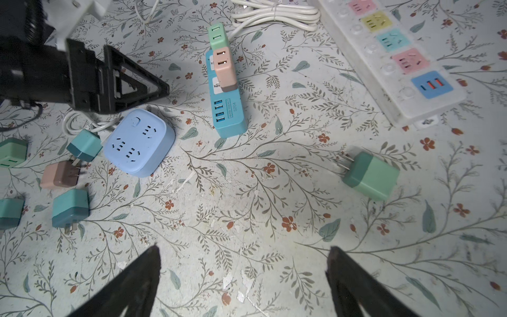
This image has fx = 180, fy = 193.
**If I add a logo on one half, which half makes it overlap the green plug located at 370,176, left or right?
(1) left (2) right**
(2) right

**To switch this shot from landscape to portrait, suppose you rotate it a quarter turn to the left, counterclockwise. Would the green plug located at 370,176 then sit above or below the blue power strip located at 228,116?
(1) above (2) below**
(1) above

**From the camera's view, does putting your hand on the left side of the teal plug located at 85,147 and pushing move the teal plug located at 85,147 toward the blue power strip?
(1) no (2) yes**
(2) yes

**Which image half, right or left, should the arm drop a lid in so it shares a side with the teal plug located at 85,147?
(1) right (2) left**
(2) left

